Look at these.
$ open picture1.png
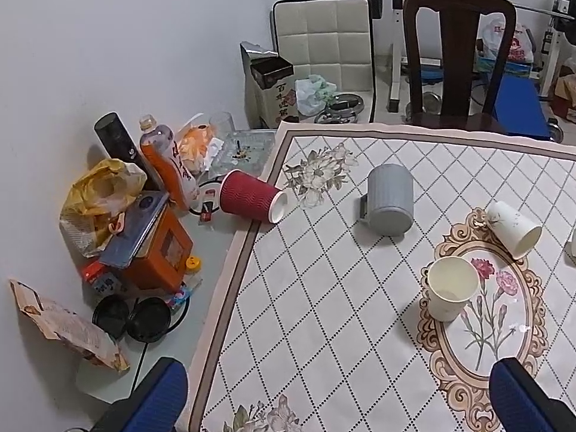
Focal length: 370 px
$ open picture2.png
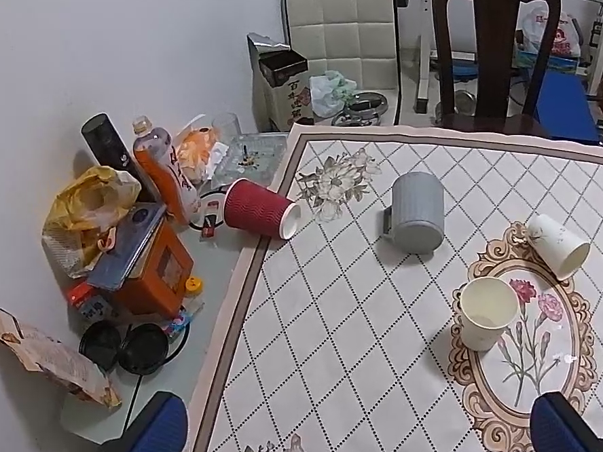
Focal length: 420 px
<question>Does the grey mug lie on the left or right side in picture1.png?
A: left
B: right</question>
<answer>B</answer>
